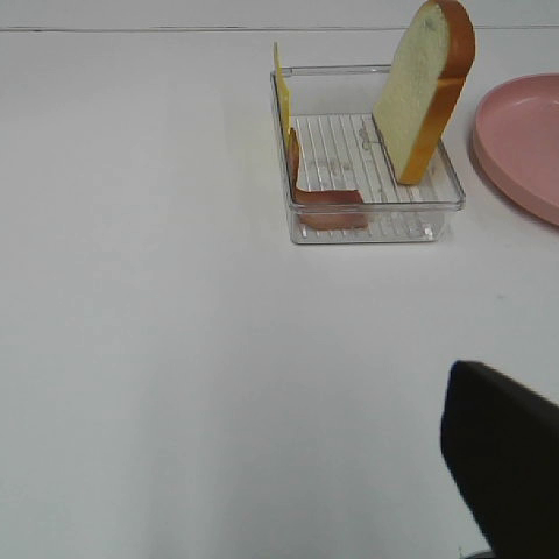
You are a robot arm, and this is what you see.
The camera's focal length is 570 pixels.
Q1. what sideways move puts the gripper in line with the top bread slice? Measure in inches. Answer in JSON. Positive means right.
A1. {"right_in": 7.0}

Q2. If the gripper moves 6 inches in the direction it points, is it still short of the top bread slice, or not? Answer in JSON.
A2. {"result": true}

